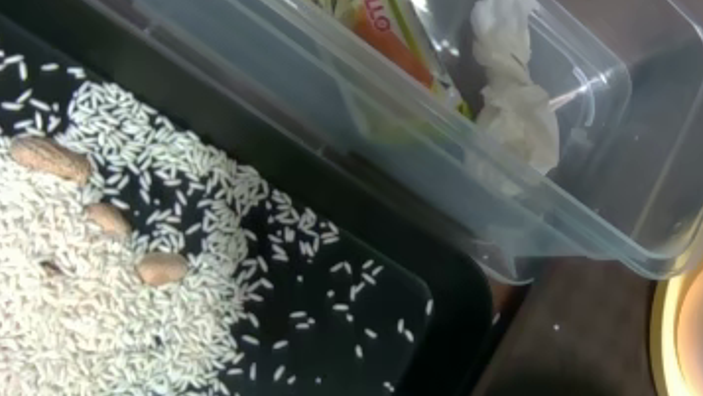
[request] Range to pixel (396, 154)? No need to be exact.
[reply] About 26 centimeters
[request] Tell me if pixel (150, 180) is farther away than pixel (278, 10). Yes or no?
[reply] Yes
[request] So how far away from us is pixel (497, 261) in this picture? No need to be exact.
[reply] About 30 centimeters
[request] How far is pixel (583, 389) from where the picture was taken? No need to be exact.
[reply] About 31 centimeters
